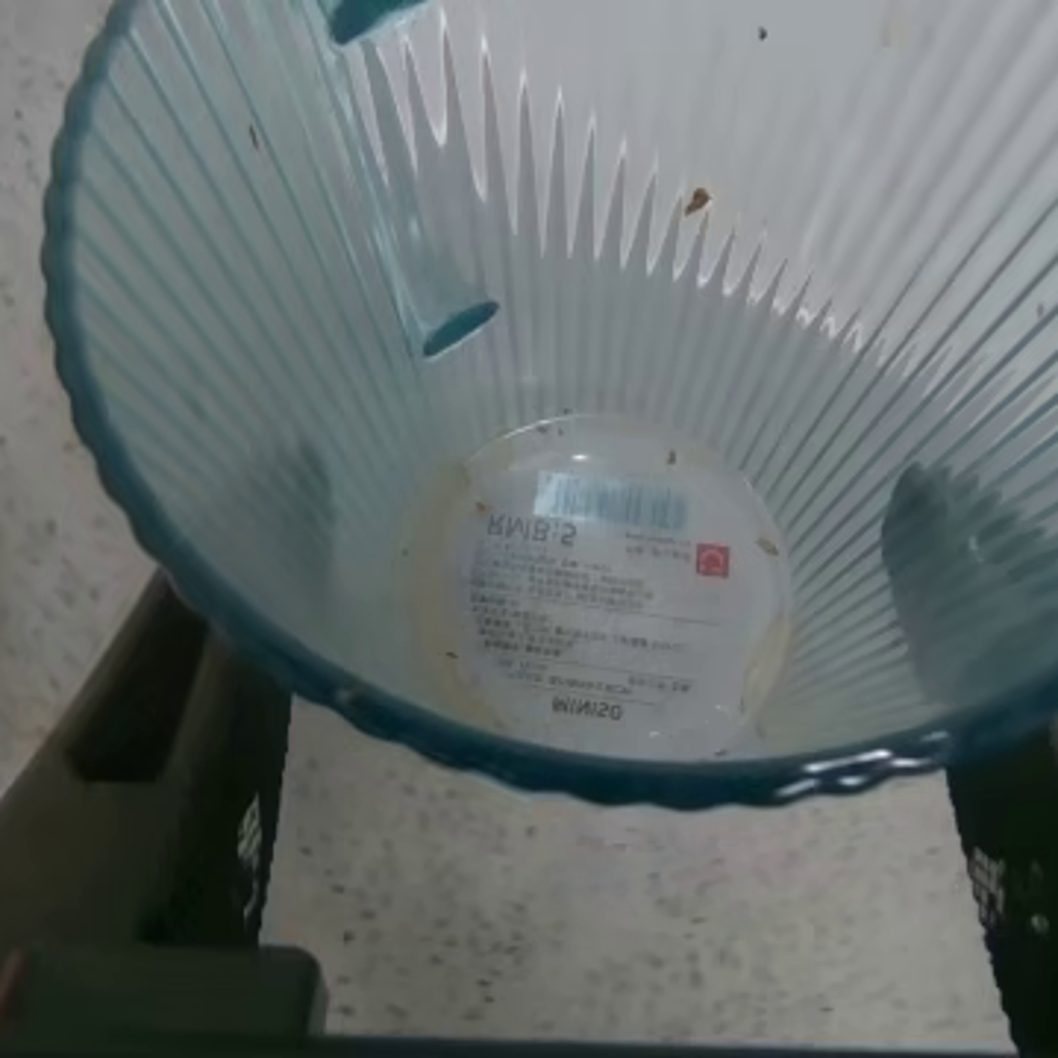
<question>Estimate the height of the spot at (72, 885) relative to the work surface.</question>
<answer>Its height is 0.158 m.</answer>
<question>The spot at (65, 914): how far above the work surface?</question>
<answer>It's 0.160 m up.</answer>
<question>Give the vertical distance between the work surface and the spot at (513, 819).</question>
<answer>Its height is 0.000 m.</answer>
